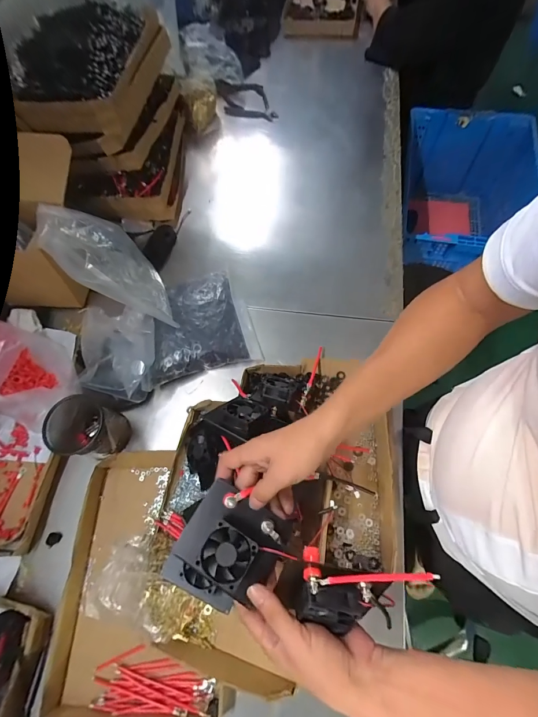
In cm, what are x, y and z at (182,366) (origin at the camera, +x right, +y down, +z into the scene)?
(-15.1, 1.4, 56.2)

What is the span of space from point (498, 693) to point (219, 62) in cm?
125.7

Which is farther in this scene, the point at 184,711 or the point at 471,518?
the point at 184,711

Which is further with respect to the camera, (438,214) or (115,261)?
(438,214)

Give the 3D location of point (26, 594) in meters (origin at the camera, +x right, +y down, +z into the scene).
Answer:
(-0.367, 0.358, 0.487)

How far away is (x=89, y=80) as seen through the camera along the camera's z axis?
0.548 meters

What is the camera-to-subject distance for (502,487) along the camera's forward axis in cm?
29.1

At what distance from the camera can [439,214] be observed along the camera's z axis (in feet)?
4.601

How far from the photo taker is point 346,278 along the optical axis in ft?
2.235

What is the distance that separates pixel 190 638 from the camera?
423 mm

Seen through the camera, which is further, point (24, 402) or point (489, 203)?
point (489, 203)

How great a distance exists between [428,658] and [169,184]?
0.865 meters

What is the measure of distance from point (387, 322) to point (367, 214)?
1.131 feet

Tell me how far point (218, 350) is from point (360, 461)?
0.302 m

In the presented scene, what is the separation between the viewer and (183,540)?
1.110 feet

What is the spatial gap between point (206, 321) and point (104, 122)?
0.382 meters

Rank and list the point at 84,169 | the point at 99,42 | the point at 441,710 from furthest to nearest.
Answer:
the point at 84,169 → the point at 99,42 → the point at 441,710

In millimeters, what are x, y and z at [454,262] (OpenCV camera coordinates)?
(582, -302, 1009)

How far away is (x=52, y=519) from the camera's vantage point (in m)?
0.519

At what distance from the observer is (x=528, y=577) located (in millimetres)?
281

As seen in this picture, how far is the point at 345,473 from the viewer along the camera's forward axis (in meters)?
0.511

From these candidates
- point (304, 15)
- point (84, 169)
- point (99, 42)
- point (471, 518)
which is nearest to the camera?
point (471, 518)

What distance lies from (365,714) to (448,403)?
1.168 feet
